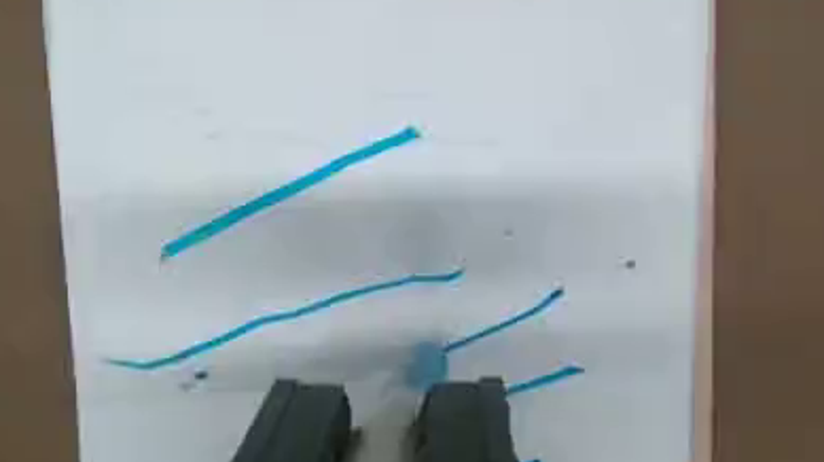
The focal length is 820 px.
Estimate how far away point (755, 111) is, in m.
0.280
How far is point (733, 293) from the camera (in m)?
0.287
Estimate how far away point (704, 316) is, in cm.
28.6
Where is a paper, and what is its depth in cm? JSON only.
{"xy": [331, 170], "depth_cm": 27.5}
